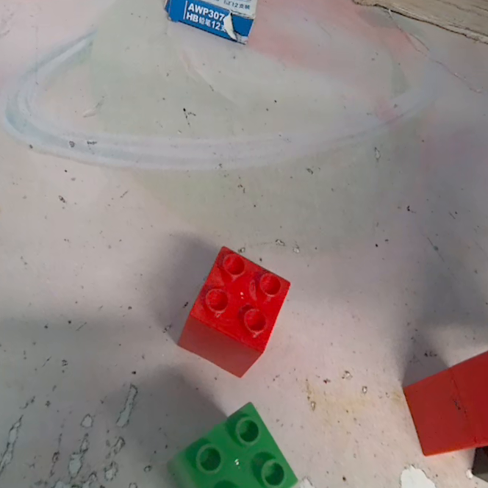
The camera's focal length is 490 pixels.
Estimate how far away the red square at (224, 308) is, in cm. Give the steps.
Physical size ≈ 3.1 cm
Edge pixels: (198, 295), (271, 331)
Size in pixels = √((271 − 198)² + (331 − 295)²) = 81 px
Depth = focal length × physical size ÷ size in pixels = 490 × 3.1 ÷ 81 = 18.8 cm
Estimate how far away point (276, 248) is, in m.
0.252
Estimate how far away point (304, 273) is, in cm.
25.1
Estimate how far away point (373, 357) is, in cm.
24.5
